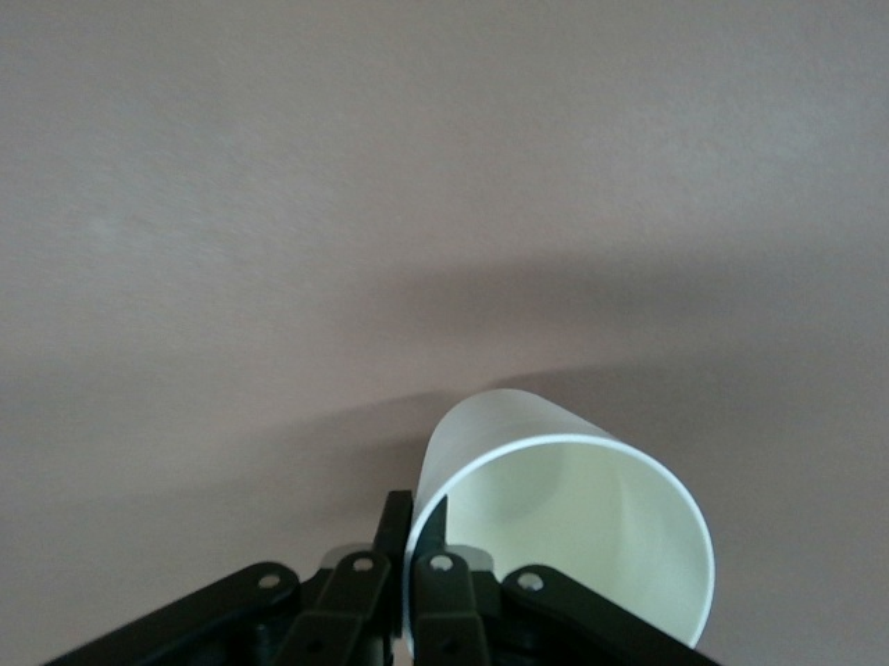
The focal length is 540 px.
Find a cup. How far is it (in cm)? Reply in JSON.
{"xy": [570, 534], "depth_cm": 19.6}
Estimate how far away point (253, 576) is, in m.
0.112
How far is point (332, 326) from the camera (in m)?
0.226
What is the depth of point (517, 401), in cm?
20.2
